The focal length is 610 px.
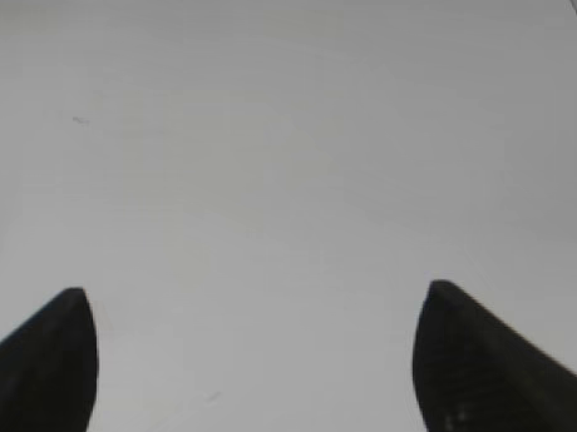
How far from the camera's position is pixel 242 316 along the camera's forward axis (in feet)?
1.149

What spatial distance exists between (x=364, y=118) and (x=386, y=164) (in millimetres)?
46

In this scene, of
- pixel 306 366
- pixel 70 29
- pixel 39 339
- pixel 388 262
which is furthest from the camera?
pixel 70 29

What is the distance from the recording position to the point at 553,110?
18.44 inches

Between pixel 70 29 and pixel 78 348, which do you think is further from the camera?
pixel 70 29

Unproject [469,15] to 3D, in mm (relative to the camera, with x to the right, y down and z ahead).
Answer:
(155, -173, 536)

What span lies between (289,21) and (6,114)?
9.33 inches

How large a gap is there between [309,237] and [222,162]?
0.084 m

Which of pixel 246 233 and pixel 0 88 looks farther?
pixel 0 88

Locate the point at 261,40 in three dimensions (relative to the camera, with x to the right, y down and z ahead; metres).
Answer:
(-0.022, -0.143, 0.501)

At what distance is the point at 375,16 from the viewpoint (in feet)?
1.734

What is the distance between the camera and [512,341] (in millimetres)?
97

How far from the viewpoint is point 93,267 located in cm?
36.4

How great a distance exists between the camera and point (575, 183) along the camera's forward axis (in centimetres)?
42.5

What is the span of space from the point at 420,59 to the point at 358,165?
130 millimetres

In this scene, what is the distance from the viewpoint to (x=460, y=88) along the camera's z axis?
478 millimetres

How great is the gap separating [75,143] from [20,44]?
122 mm

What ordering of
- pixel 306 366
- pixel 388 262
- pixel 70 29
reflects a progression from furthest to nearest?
pixel 70 29
pixel 388 262
pixel 306 366

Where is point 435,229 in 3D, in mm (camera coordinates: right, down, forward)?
(93, 9, 395)

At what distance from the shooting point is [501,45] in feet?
1.681

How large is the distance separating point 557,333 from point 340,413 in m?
0.135

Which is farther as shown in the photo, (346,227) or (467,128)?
(467,128)

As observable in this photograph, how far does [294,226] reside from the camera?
0.391m
